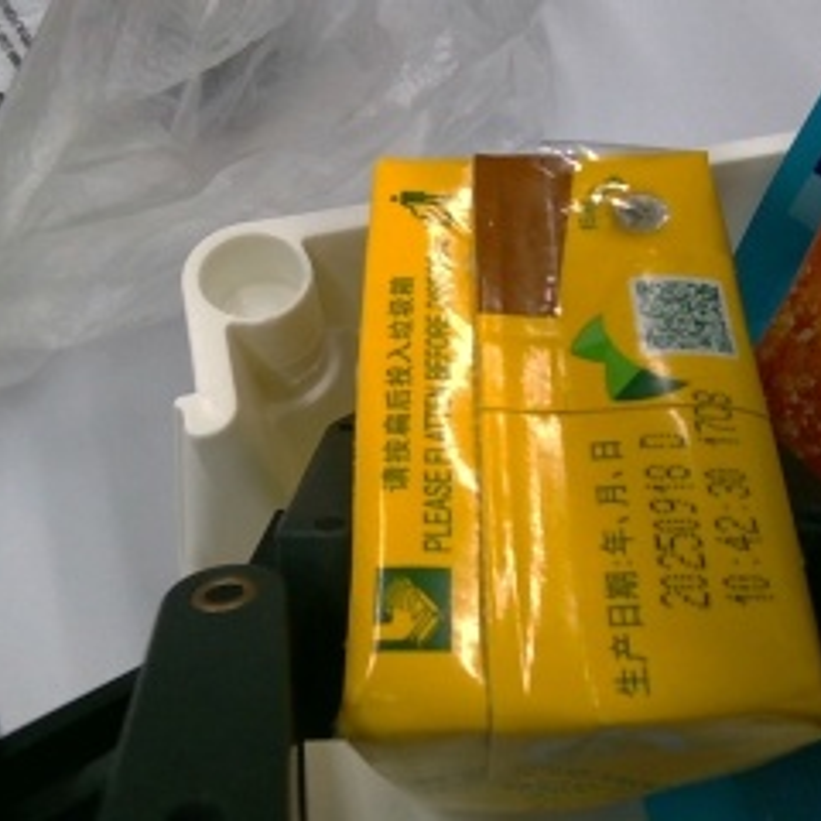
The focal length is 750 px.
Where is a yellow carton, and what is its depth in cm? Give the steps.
Pixel: (590, 477)
Edges: (350, 492), (781, 468)
Size in pixels = sqrt((781 - 350)**2 + (492 - 468)**2) = 432 px
Actual size ~ 4.2 cm
Depth = focal length * actual size / size in pixels = 750 * 4.2 / 432 = 7.3 cm
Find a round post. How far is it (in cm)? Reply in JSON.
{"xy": [254, 299], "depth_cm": 11.4}
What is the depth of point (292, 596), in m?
0.076
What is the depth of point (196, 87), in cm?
13.2
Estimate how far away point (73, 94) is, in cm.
11.8
